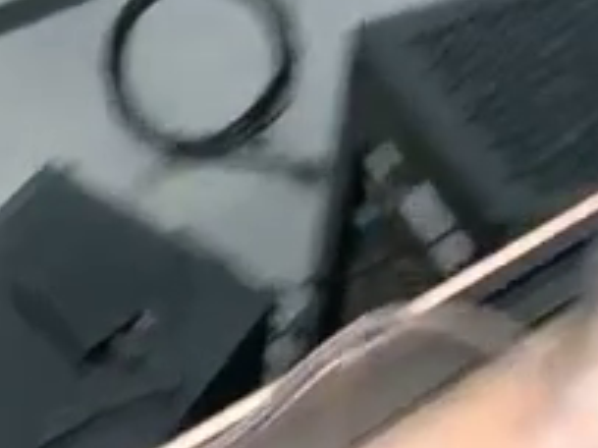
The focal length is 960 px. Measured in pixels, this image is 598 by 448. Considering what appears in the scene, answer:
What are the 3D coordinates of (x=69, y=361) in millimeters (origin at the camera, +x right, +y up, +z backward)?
(-171, -101, -690)

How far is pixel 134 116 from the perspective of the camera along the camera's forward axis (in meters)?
1.387

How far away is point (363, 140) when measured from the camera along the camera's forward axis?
2.804ft

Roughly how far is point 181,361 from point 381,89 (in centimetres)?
27.7

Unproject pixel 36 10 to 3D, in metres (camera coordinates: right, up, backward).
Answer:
(-0.432, 0.347, -1.581)

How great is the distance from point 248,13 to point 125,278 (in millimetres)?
913

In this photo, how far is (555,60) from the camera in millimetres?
794

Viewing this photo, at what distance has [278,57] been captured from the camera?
1479 mm

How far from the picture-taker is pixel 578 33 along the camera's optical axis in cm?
81.4

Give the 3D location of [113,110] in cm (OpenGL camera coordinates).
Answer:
(-28.3, 16.9, -145.4)

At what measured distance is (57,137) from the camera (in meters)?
1.418

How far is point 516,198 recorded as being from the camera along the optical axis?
711 mm

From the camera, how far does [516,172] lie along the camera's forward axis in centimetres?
72.5

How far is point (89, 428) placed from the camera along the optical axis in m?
0.661
